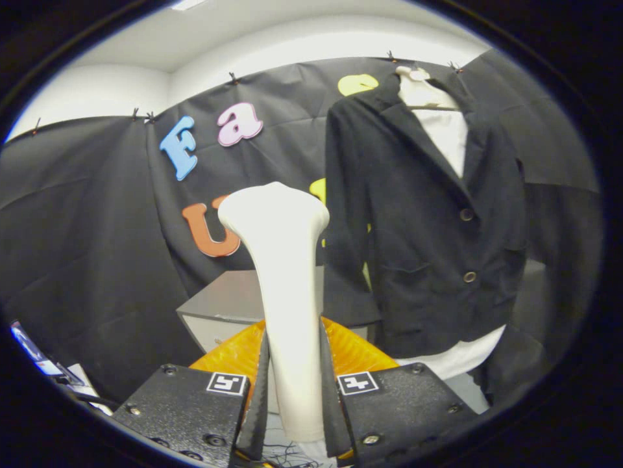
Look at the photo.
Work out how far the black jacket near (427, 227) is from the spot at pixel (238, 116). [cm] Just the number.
89.6
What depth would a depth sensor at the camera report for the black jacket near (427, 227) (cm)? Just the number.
31.5
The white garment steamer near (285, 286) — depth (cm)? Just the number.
12.1
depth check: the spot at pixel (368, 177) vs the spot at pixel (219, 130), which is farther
spot at pixel (219, 130)
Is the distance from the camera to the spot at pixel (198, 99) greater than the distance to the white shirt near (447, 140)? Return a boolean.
True
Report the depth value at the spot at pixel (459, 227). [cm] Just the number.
29.9
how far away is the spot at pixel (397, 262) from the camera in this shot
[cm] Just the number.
33.8
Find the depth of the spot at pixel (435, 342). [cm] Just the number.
32.6
